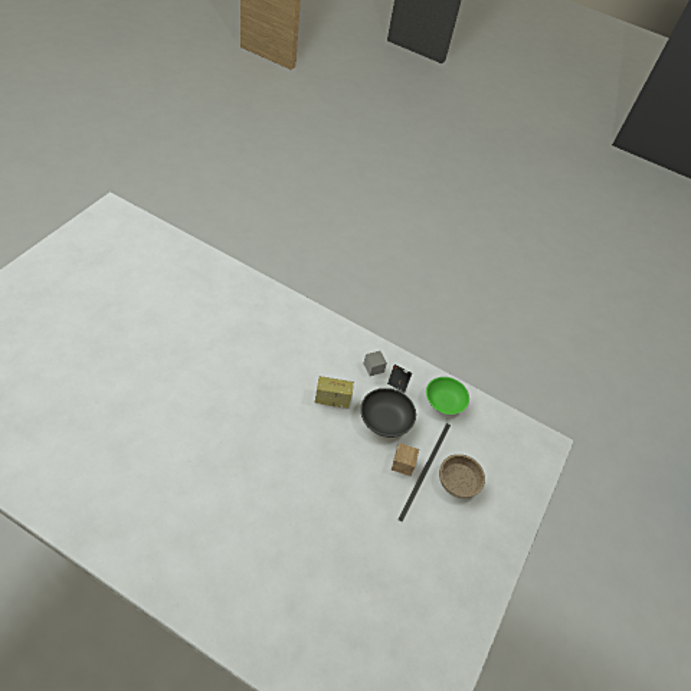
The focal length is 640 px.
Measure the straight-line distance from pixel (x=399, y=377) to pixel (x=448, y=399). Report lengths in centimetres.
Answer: 10.9
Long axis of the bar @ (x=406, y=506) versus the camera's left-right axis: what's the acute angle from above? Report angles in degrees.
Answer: 62
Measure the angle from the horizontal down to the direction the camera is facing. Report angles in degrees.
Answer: 52
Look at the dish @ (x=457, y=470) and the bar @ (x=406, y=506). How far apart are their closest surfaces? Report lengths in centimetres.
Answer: 1.9
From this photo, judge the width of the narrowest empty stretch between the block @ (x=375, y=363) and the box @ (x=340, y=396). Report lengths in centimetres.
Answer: 6.0
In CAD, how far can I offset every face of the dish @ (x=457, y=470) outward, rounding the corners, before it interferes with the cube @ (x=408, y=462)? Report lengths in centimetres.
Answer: 4.3
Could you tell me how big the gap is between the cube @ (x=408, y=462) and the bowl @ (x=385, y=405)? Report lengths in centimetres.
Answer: 1.8
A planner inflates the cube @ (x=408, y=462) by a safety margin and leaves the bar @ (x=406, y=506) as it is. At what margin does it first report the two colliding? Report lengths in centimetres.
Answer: 1.3
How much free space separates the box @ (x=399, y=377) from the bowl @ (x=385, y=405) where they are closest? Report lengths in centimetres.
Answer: 2.0
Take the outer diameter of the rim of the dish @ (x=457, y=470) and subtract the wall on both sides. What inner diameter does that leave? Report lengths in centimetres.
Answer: 7.2
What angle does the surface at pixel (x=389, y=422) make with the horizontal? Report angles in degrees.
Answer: 1
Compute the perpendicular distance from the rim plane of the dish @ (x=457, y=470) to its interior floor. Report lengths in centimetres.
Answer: 1.8
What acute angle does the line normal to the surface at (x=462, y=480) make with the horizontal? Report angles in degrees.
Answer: 90
